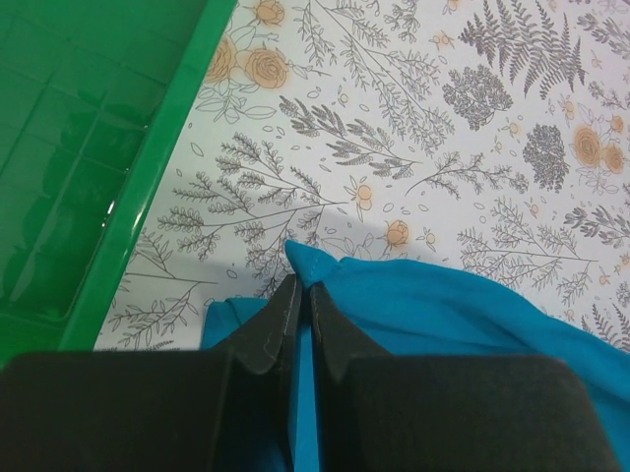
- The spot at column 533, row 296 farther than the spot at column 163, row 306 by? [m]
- 0.108 metres
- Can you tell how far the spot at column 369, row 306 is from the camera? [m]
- 0.244 metres
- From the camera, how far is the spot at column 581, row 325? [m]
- 0.342 metres
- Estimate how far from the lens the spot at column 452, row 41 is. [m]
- 0.310 metres
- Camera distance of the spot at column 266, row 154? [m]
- 0.243 metres
